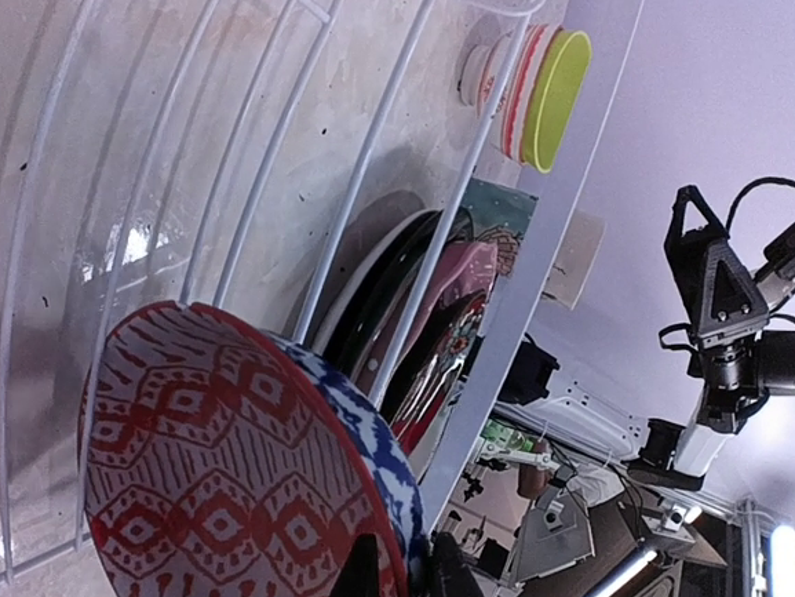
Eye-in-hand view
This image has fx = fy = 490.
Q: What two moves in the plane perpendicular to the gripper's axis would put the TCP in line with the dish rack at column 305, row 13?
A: Left by 0.035 m, up by 0.118 m
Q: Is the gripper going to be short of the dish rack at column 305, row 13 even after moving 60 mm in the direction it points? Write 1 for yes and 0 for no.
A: 1
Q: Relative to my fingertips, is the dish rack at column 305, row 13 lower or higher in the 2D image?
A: Higher
